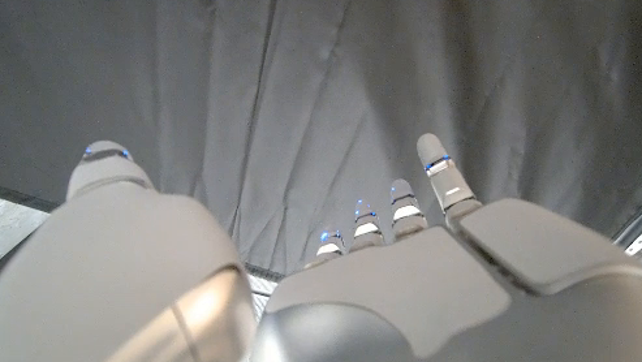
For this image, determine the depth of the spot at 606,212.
22.3 in
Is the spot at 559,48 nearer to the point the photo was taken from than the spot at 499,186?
Yes
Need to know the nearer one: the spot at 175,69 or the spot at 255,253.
The spot at 175,69
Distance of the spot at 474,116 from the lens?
19.7 in
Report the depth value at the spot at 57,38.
17.9 in
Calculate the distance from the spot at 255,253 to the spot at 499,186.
20.2 in
